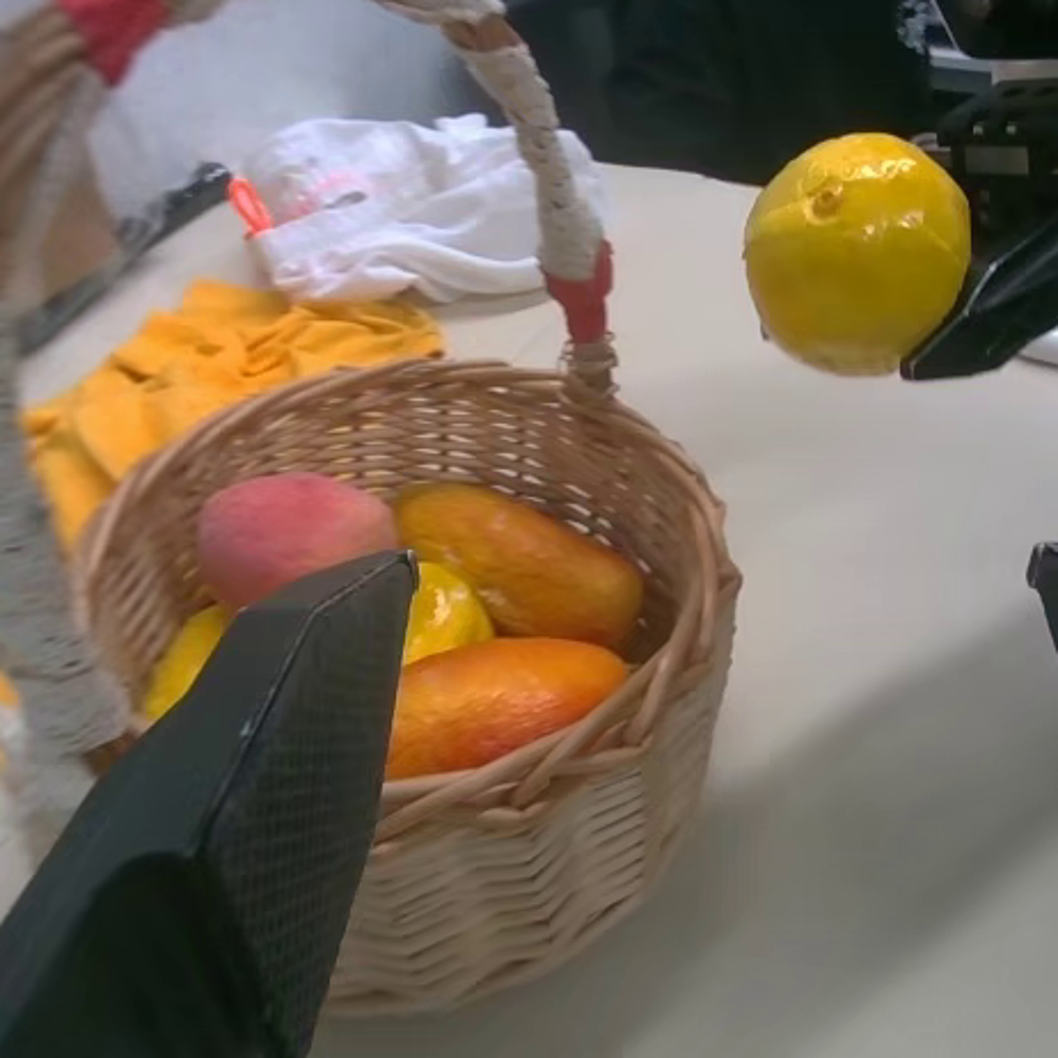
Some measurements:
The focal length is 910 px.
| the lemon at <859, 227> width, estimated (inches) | 2.1 |
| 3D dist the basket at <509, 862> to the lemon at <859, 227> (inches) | 6.7 |
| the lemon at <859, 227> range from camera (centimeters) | 19.8 |
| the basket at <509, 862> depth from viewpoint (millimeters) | 221 |
